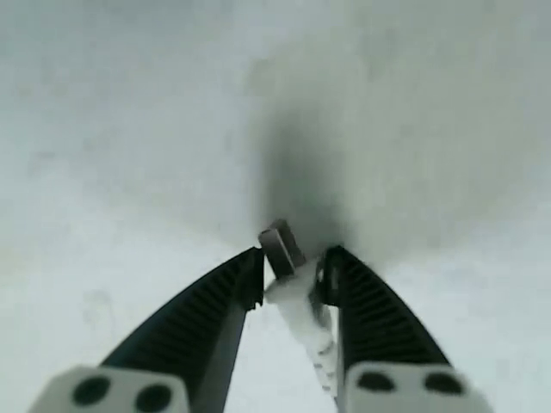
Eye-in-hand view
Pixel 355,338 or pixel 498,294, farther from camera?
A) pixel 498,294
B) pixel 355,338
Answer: A
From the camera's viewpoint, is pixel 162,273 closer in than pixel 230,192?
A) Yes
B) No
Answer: B
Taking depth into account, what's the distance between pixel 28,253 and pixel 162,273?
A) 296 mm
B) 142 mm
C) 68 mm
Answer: C
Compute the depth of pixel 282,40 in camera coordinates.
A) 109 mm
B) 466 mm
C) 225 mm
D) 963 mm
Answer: A
